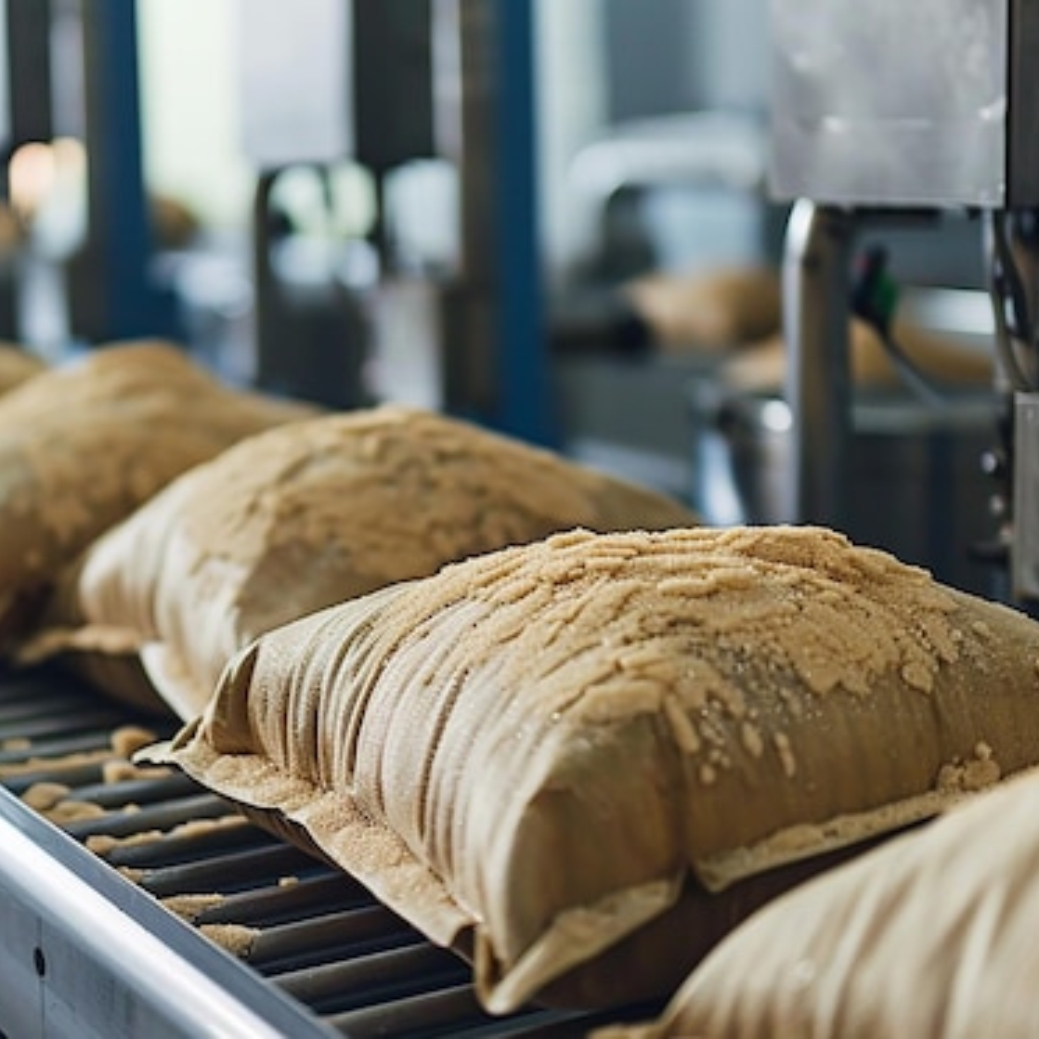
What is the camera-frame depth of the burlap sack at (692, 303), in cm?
514.8
